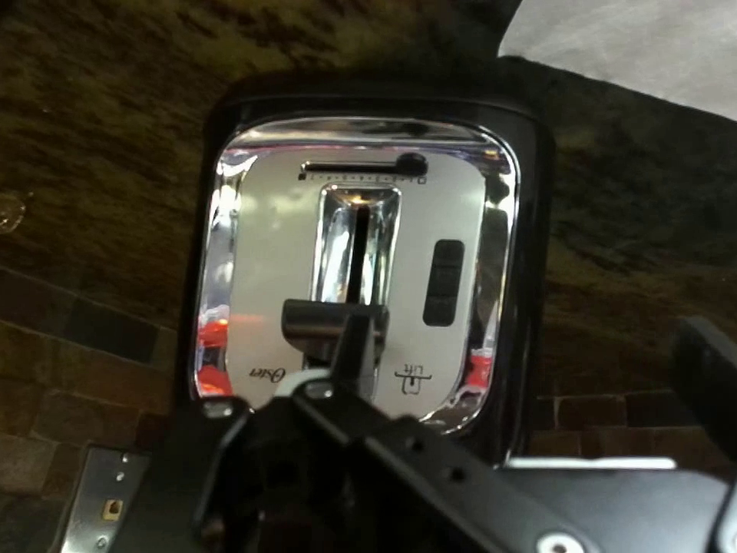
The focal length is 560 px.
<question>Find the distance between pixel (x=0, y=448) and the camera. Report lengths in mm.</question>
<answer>~530 mm</answer>
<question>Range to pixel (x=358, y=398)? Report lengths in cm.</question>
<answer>~11.7 cm</answer>
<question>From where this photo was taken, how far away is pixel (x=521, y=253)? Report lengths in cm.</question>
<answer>~23.3 cm</answer>
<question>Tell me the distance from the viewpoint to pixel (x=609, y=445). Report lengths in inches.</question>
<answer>~29.5 in</answer>
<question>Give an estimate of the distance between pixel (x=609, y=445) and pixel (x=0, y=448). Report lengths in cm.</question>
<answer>~69.6 cm</answer>
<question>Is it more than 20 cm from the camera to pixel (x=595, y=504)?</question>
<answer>No</answer>
